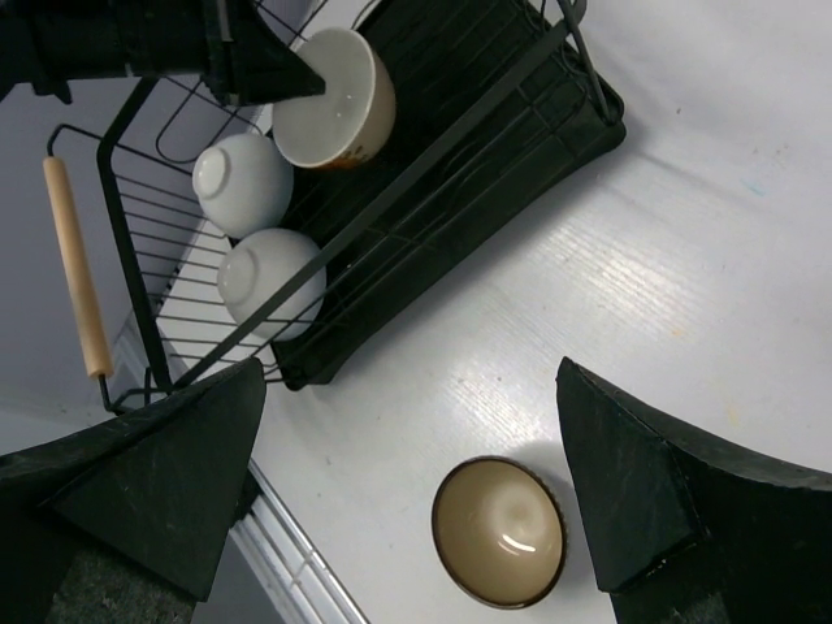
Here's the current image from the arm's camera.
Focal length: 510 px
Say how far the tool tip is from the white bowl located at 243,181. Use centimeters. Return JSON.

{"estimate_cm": 44.2}

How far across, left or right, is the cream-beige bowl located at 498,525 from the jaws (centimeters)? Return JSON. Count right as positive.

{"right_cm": 6.7}

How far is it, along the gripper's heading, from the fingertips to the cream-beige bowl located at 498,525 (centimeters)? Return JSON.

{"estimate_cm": 5.6}

